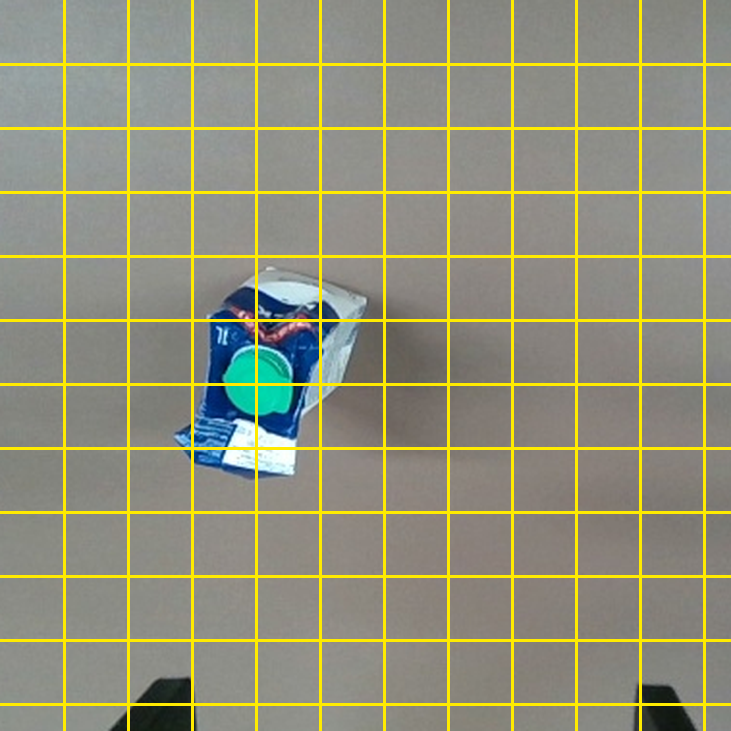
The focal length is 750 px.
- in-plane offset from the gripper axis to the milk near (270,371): Left by 86 millimetres, up by 65 millimetres.
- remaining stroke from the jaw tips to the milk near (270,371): 213 millimetres.
